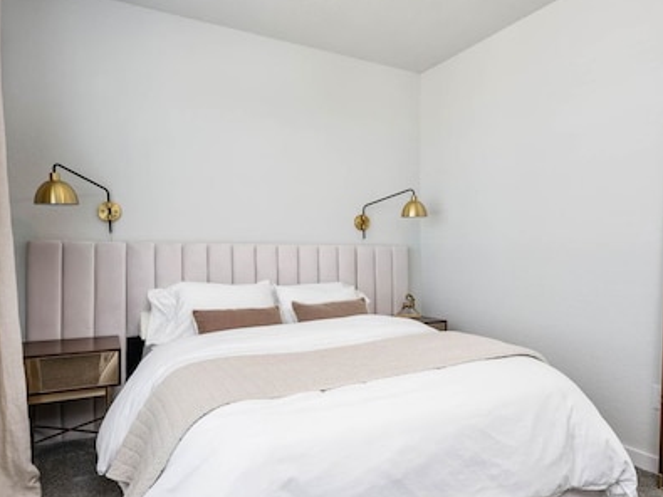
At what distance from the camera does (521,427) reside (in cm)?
176

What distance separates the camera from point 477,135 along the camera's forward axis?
372 centimetres

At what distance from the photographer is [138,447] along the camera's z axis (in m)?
1.91

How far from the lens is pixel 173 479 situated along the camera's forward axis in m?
1.47

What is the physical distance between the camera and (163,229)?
339cm

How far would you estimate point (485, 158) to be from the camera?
3.64m

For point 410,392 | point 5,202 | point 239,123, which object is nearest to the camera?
point 410,392

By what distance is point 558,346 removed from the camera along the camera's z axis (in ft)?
9.94

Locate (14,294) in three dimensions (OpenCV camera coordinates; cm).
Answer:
(-146, 22, 236)

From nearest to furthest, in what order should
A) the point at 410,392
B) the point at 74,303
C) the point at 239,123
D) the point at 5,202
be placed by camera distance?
the point at 410,392
the point at 5,202
the point at 74,303
the point at 239,123

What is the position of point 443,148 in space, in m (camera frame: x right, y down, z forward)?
(0.98, -0.85, 4.09)

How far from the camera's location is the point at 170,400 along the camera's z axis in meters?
1.86

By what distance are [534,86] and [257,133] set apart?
2010 millimetres

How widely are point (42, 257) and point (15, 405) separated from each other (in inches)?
37.8

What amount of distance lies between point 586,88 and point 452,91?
1.30m

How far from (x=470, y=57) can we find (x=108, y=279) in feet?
10.2

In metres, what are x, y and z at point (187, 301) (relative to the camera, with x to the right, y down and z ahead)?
(-0.87, 0.33, 3.03)

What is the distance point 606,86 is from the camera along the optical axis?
276 cm

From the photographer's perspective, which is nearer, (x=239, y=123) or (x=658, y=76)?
(x=658, y=76)

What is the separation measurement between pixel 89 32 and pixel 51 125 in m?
0.65

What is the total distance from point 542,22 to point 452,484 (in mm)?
2949

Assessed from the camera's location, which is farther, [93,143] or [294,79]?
[294,79]

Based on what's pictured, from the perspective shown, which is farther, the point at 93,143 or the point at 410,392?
the point at 93,143
